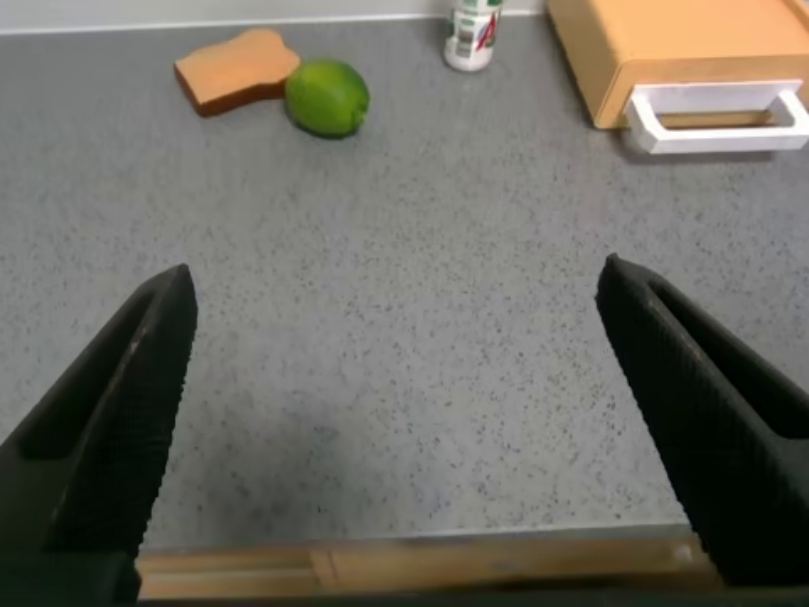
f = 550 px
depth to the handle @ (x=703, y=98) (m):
0.479
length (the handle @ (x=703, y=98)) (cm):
15.3
